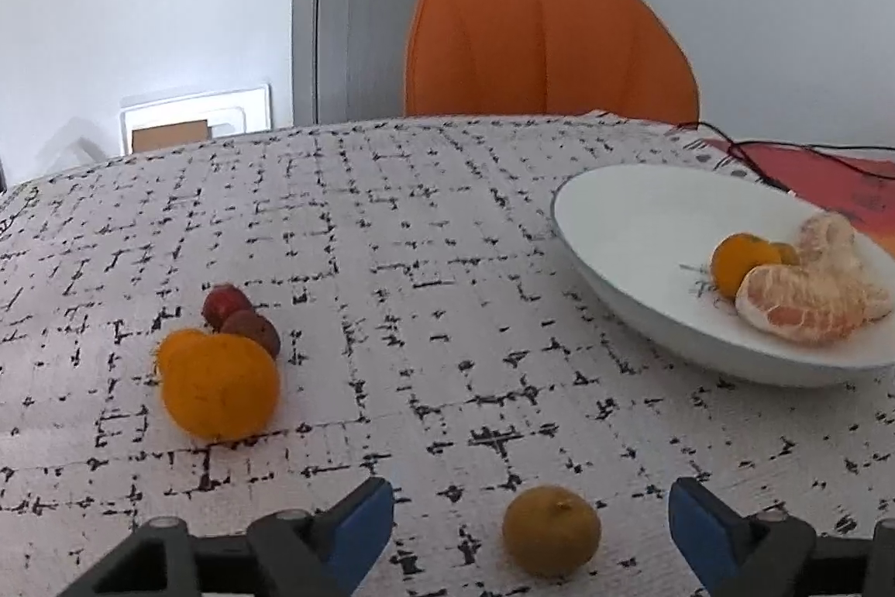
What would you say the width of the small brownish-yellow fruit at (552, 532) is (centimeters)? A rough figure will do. Roughly 3 centimeters.
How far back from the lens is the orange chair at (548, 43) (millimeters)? Roughly 783 millimeters.
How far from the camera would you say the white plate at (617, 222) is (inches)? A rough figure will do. Roughly 13 inches.
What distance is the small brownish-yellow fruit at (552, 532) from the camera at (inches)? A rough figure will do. Roughly 6 inches.
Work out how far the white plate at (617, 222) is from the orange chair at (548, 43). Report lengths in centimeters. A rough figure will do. Roughly 61 centimeters.
